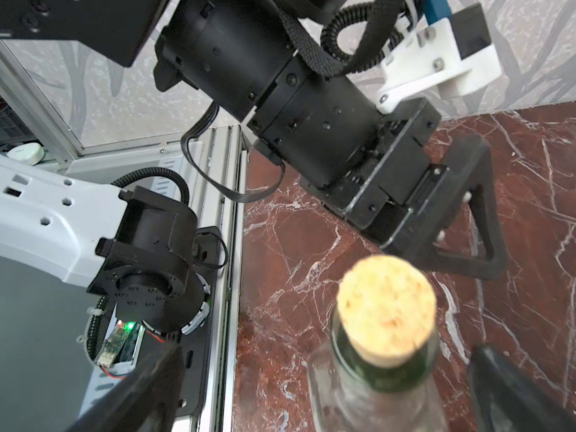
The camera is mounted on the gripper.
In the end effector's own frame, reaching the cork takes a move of 0.014 m right, 0.031 m up and 0.007 m back.
